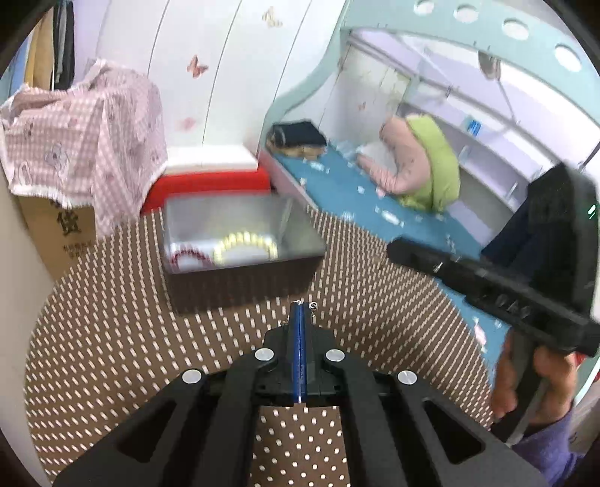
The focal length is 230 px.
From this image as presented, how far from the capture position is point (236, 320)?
0.208 meters

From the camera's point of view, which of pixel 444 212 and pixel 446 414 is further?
pixel 444 212

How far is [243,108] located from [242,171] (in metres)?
0.453

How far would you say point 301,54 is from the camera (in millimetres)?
1066

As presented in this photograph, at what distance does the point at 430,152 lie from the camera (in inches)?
46.60

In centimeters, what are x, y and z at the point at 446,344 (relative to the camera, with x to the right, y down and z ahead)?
(19.8, 12.6, 25.1)

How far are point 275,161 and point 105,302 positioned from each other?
1.262 metres

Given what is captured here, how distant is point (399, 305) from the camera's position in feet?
0.922

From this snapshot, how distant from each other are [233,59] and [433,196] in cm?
145.9

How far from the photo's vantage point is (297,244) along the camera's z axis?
259mm

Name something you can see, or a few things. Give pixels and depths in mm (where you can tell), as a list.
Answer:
- thin chain [313, 308]
- box [240, 277]: 187 mm
- bed [375, 202]: 1199 mm

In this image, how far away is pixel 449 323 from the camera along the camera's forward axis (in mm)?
279

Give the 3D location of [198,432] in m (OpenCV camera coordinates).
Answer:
(-0.029, 0.052, 0.046)

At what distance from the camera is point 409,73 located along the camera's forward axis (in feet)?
4.555

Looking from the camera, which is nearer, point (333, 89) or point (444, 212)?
point (333, 89)

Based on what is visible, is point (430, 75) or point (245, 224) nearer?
point (245, 224)

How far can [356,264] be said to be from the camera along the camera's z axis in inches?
12.48

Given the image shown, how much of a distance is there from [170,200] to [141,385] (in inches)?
6.87
